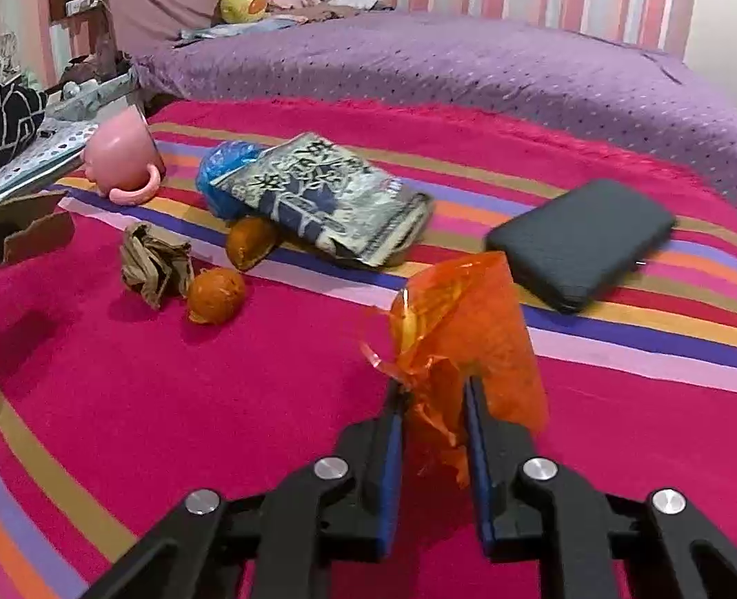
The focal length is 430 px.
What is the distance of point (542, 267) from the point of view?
230mm

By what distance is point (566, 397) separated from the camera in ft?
0.588

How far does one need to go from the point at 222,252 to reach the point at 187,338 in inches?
3.15

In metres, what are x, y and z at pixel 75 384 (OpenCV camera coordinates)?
(-0.168, 0.049, 0.196)

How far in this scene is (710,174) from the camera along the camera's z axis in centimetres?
67.4

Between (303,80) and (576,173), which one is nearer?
(576,173)

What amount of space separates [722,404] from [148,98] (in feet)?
5.646

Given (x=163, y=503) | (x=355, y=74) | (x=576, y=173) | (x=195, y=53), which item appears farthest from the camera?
(x=195, y=53)

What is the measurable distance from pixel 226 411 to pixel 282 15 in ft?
6.894

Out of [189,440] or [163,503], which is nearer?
[163,503]

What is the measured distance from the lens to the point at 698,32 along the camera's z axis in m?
1.280

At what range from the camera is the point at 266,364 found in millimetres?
206

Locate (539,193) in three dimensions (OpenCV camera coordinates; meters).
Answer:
(0.133, -0.084, 0.308)

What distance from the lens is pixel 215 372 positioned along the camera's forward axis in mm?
203

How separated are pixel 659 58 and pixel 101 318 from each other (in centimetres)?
222.9

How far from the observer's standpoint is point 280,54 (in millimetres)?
1066

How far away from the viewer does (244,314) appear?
233mm

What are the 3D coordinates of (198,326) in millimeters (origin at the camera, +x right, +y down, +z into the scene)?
(-97, 16, 228)

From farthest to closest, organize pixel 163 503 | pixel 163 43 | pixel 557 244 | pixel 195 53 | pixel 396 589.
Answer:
pixel 163 43
pixel 195 53
pixel 557 244
pixel 163 503
pixel 396 589

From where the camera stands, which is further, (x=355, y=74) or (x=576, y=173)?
(x=355, y=74)

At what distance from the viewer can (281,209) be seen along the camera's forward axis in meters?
0.246

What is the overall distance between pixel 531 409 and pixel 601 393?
86 millimetres

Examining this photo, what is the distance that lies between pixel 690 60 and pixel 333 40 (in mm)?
1739
